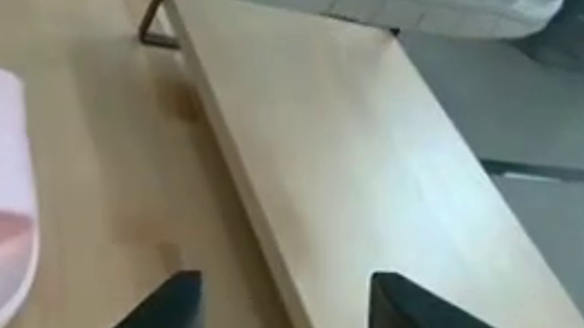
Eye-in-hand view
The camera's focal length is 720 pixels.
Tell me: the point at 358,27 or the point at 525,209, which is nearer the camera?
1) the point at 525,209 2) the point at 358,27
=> 2)
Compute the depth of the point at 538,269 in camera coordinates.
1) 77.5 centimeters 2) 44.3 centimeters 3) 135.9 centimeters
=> 2)
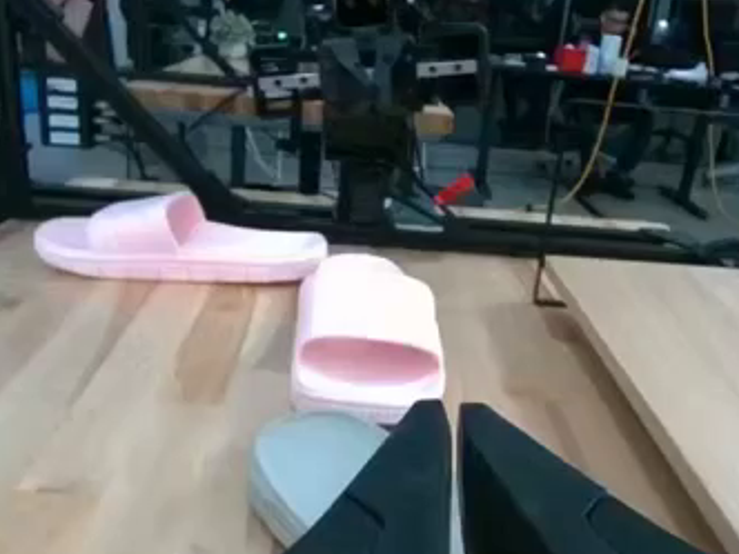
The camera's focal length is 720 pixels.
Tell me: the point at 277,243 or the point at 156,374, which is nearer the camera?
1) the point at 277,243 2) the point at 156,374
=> 2)
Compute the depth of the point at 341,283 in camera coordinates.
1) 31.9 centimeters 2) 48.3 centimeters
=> 2)
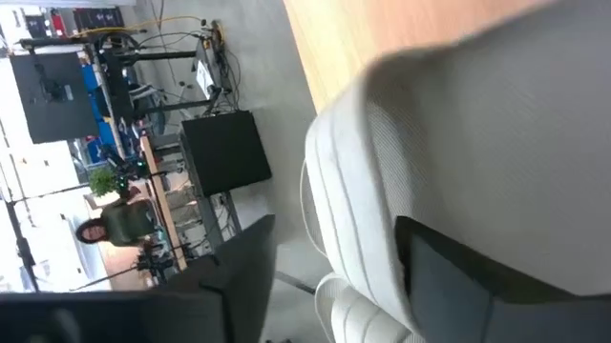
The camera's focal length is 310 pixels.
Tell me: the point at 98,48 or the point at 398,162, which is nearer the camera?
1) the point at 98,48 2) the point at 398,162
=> 2)
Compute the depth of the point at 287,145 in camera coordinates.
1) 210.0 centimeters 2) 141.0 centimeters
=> 1)
